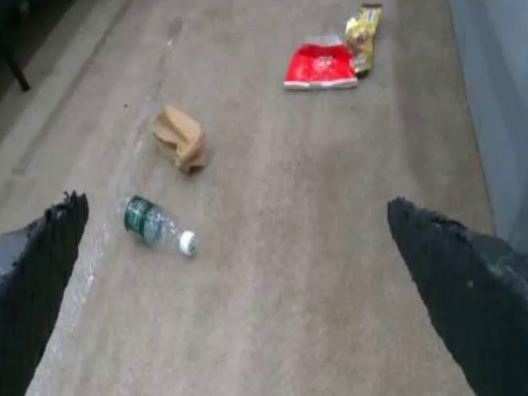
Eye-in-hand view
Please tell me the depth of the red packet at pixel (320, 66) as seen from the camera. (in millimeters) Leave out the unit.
877
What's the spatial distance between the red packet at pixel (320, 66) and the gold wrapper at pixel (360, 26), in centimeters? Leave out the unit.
16.5
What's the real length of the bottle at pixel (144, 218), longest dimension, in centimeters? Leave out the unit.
15.5
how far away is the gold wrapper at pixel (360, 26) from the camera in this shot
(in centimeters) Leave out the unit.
93.7
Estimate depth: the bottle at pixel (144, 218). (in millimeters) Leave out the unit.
709
